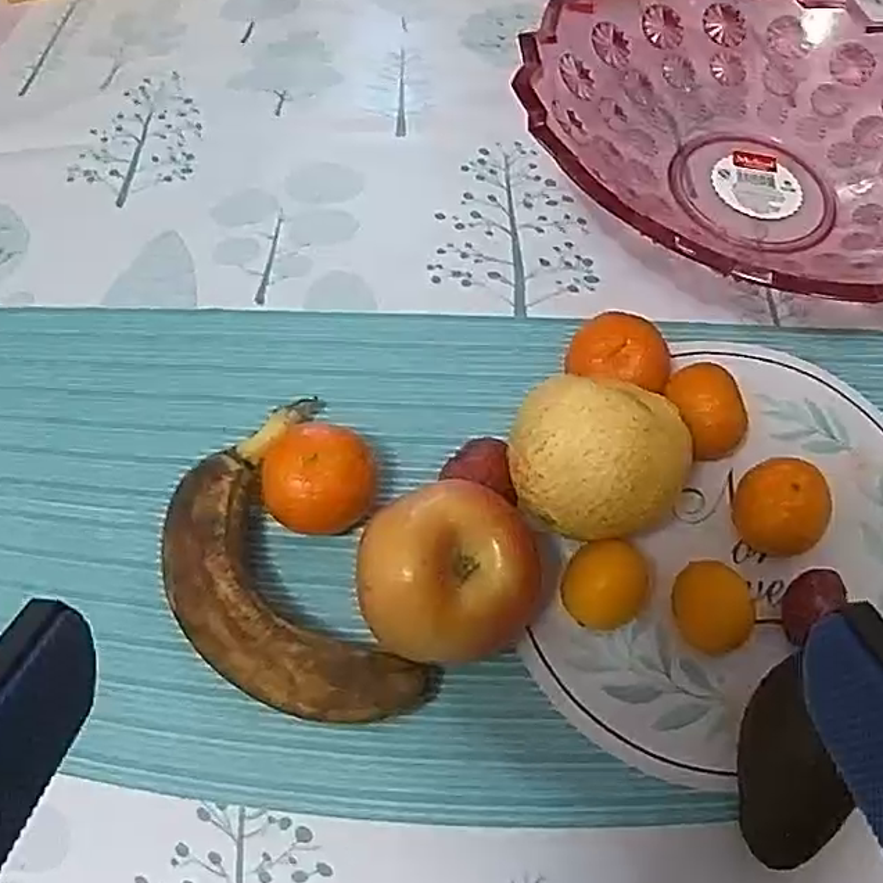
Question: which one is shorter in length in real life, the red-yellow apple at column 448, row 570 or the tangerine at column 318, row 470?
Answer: The tangerine.

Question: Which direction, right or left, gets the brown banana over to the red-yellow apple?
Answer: Right.

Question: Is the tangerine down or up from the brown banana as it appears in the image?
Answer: Up.

